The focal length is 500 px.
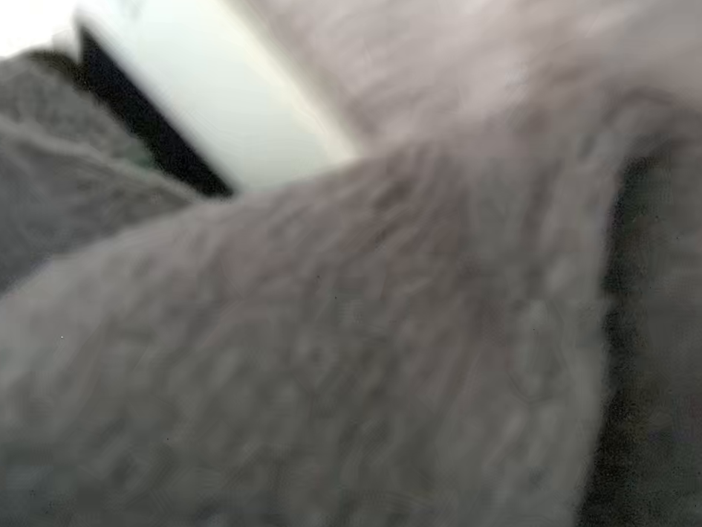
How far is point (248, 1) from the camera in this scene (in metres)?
0.064

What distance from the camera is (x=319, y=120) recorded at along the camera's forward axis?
6.6 cm

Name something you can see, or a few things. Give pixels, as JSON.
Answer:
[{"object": "cloth", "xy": [207, 404]}]

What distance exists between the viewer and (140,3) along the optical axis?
0.076m

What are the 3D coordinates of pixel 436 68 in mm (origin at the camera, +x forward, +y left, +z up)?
(56, -10, 21)

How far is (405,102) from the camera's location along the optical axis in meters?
0.060

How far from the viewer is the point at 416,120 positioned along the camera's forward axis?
60mm

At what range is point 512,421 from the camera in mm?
60

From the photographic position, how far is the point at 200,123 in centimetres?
8.0

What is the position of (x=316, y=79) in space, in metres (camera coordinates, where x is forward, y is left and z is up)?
(0.063, 0.004, 0.021)

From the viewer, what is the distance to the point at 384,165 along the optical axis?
0.060 metres
